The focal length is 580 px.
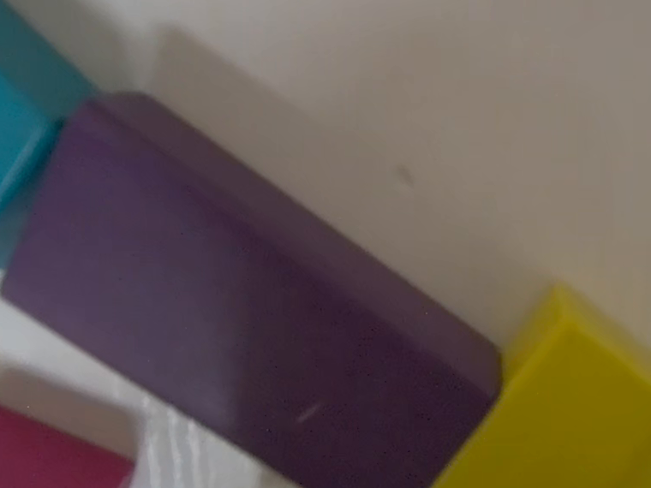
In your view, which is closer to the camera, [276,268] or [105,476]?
[276,268]

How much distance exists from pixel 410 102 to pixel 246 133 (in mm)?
24

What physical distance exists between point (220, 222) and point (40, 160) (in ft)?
0.076

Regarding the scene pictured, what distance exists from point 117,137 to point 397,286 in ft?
0.128

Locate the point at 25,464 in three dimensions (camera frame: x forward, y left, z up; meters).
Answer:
(0.097, 0.044, -0.032)

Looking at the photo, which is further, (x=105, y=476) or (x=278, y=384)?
(x=105, y=476)

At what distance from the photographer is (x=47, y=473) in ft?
0.318

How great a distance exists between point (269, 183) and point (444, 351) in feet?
0.109

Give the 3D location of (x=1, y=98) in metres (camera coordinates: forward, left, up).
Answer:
(0.077, 0.036, 0.015)

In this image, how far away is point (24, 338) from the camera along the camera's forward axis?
0.333 feet

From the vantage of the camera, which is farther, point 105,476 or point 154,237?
point 105,476

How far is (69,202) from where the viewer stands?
7.8cm

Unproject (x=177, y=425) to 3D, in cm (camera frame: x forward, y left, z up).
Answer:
(10.1, 2.3, -2.8)

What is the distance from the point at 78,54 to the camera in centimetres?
9.0

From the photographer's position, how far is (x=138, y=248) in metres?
0.078

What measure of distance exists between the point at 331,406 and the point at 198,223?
0.028 metres

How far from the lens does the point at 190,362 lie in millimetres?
80

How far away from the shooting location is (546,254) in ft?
0.274

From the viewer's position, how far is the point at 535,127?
0.080 m

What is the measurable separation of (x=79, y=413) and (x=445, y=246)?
0.066 meters

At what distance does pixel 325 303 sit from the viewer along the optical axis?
75mm
